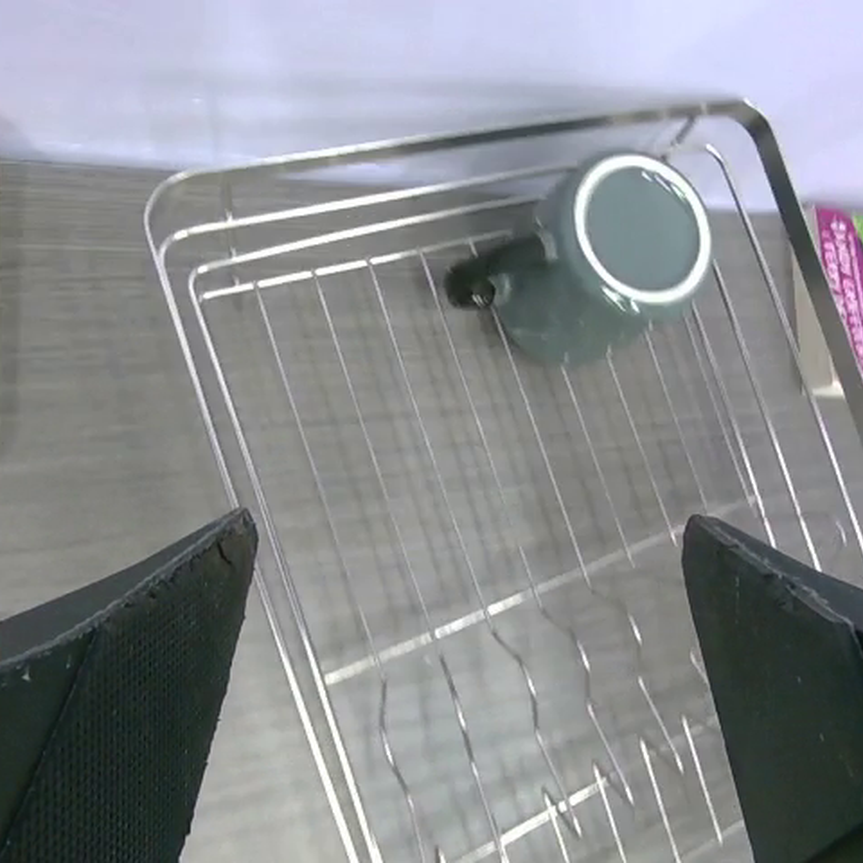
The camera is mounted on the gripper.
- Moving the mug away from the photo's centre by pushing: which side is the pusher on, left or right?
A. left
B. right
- A
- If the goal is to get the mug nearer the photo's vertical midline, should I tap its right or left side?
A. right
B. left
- A
